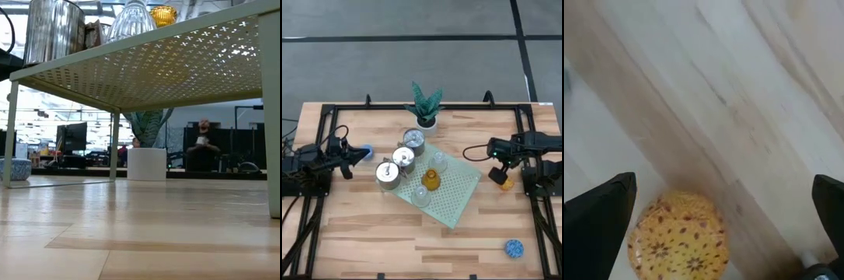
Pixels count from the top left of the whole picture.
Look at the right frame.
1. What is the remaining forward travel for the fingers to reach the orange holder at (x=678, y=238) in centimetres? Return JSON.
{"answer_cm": 2.4}
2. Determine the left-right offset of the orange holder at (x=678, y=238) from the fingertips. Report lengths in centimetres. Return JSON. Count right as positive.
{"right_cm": -2.4}
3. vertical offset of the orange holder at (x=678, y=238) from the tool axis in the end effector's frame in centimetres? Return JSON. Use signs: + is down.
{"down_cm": 5.1}
